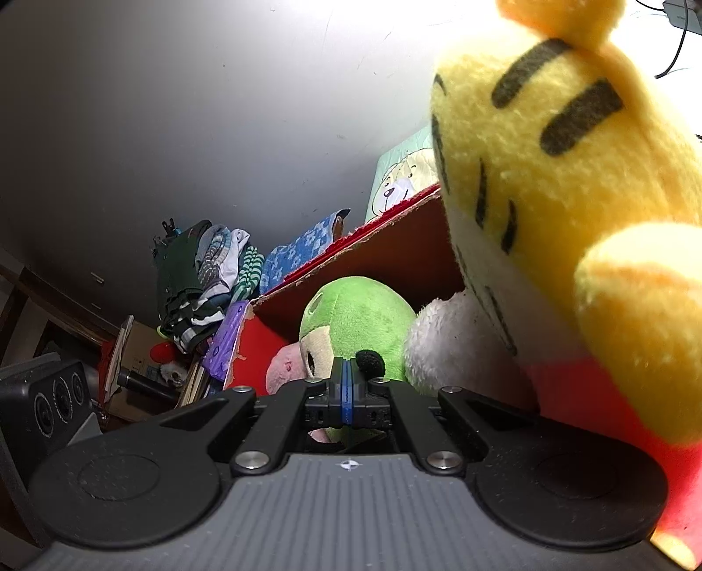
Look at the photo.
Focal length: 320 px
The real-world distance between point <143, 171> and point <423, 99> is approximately 70.7 centimeters.
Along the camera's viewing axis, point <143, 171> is 70.1 centimeters out.
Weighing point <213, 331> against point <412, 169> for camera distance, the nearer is point <412, 169>.
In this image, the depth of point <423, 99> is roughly 47.4 centimeters.
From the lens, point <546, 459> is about 5.0 centimeters away.
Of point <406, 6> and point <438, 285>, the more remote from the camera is point <406, 6>.
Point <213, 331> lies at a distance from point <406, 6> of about 70.0 centimeters.
